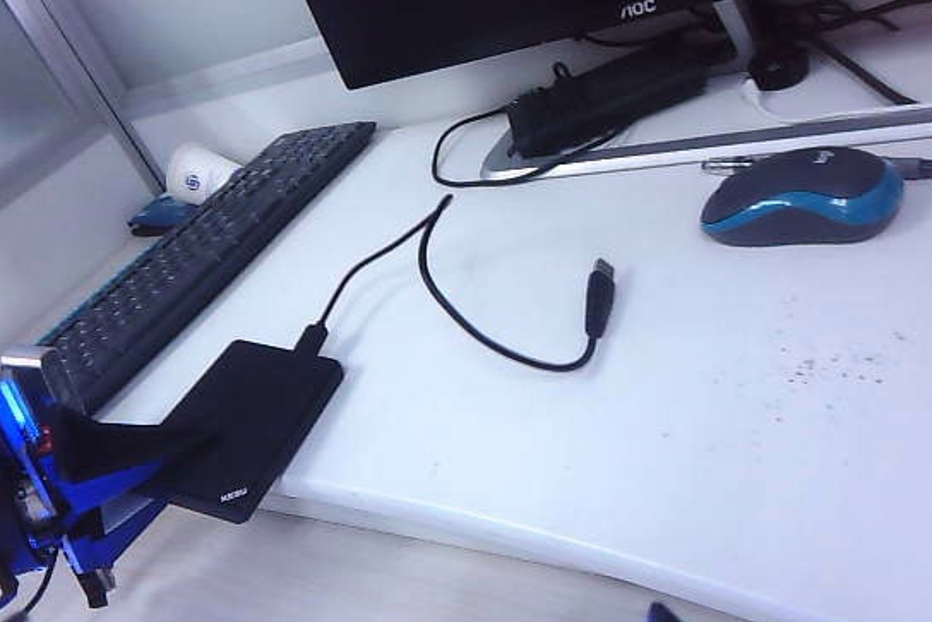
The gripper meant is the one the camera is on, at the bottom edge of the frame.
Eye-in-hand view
Question: left or right for the blue-black mouse
Answer: right

Question: Robot, how far forward along the gripper's pointing direction is the blue-black mouse from your fingertips? (Unit: cm)
Answer: 30.6

